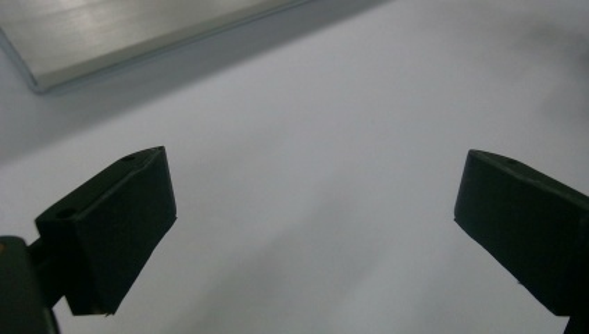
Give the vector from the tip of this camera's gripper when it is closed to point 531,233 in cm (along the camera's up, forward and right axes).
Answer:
(-1.4, -4.1, 4.6)

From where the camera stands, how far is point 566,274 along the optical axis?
0.209 ft

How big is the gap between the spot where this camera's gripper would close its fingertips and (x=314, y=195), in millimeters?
67

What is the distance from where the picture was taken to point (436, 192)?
7.45 inches

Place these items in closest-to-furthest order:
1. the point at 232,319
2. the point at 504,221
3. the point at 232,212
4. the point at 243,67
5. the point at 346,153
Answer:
the point at 504,221 < the point at 232,319 < the point at 232,212 < the point at 346,153 < the point at 243,67

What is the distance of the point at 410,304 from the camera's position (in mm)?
147

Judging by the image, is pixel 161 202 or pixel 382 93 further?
pixel 382 93

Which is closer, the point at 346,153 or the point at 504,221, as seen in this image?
the point at 504,221

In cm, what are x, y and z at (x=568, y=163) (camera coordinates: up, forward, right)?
(0.3, 22.0, 20.2)

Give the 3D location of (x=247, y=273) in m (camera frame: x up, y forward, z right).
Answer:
(-0.051, 0.146, -0.023)

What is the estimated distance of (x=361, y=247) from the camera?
162mm

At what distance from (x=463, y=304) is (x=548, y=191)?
108 millimetres

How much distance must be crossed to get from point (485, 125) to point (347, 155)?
0.399 feet

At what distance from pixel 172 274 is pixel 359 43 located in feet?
0.804

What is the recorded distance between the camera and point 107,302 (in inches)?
2.52

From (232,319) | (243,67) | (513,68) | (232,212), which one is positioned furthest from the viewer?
(513,68)

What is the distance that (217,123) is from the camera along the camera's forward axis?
201 mm

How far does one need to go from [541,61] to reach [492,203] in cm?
31.7

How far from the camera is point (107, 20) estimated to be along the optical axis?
233 millimetres

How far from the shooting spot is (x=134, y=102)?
20.2cm

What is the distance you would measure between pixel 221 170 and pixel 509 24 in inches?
14.61

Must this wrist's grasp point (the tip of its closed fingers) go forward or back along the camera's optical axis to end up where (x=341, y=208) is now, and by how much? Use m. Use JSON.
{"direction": "forward", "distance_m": 0.063}

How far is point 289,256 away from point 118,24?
220 mm

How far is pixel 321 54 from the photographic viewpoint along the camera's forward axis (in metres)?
0.262

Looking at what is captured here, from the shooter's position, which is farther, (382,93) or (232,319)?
(382,93)

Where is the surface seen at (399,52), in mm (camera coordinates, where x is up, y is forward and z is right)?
(107, 280, 98)

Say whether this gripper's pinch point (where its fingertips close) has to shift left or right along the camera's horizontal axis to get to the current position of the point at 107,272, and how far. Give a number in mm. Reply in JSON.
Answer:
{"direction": "left", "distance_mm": 50}
